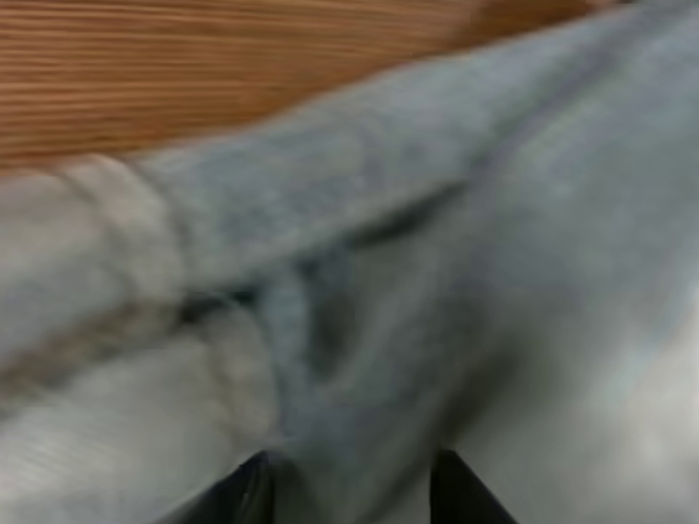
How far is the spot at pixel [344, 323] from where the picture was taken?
Roughly 141 mm from the viewpoint.
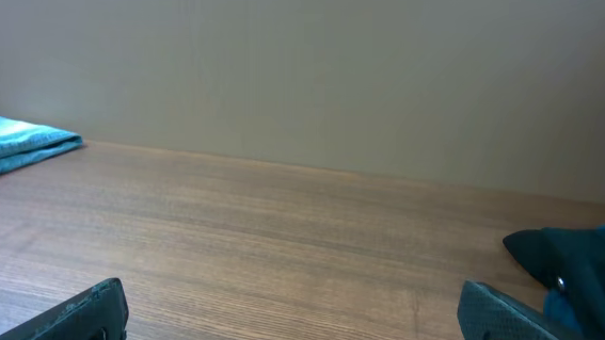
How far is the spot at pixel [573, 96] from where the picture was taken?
Roughly 504 mm from the viewpoint.
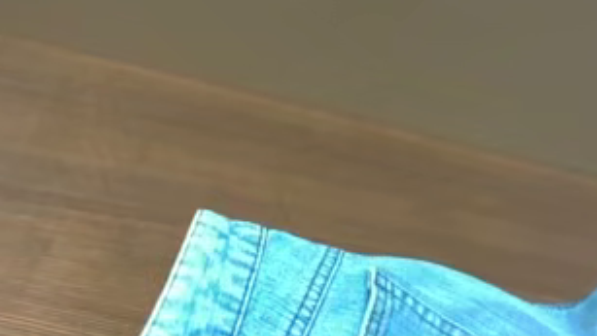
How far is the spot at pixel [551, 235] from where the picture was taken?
Roughly 542 mm from the viewpoint.
